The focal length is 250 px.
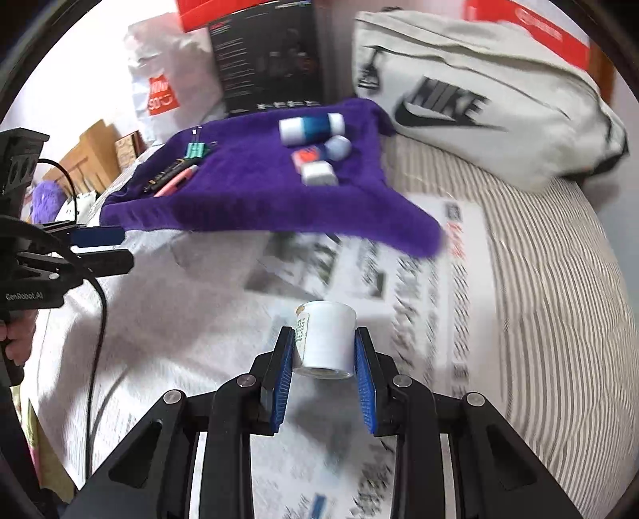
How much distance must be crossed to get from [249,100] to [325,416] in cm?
51.2

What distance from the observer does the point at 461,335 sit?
0.13m

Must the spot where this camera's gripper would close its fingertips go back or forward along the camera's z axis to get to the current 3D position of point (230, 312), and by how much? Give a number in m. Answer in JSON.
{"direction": "forward", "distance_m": 0.028}

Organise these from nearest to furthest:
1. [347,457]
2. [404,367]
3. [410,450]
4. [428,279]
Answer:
1. [410,450]
2. [347,457]
3. [404,367]
4. [428,279]

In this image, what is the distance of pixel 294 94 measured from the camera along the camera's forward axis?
35.9cm

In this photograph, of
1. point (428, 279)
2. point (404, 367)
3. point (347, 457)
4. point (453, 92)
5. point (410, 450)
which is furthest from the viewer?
point (453, 92)

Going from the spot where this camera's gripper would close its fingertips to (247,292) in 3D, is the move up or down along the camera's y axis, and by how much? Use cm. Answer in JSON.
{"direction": "up", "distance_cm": 2.1}

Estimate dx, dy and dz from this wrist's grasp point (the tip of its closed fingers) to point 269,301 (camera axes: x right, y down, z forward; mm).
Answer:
(-38, -17, 32)

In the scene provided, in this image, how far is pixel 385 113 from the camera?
0.870ft

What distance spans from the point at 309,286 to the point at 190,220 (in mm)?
135

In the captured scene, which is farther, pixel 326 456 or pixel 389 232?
pixel 389 232

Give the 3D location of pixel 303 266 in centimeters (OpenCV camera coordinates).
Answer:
(-1.5, -0.4, 17.6)

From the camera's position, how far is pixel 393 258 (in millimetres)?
170

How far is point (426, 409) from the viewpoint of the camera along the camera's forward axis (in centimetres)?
6.0

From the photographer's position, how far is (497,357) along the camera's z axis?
0.12 meters

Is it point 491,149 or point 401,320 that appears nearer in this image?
point 401,320

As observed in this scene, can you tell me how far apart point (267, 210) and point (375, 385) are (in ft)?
0.49

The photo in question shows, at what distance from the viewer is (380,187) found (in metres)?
0.16

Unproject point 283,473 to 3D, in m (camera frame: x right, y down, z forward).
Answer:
(-0.022, 0.106, 0.095)

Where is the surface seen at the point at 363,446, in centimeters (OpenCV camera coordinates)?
(2.0, 8.9, 10.1)

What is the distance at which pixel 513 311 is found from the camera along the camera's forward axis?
0.14 meters

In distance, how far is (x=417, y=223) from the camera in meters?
0.16

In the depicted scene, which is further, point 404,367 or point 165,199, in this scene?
point 165,199

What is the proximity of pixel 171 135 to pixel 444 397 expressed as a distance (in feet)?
1.97

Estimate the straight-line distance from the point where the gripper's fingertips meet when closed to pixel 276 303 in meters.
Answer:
0.05

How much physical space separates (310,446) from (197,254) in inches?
6.81

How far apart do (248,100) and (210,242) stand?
1.185 ft
